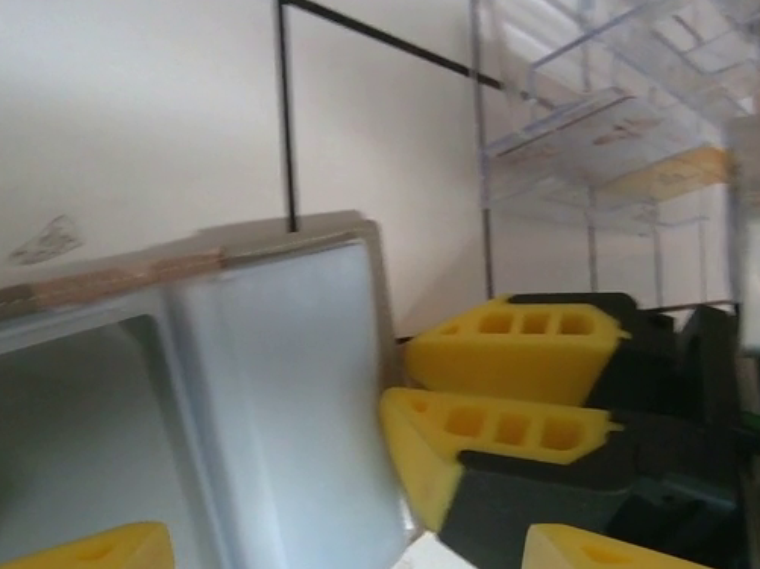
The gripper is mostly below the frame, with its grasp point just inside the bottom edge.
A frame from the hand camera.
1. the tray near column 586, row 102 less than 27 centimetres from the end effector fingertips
yes
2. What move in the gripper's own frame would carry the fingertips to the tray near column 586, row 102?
right 8.1 centimetres, up 5.2 centimetres and forward 14.7 centimetres
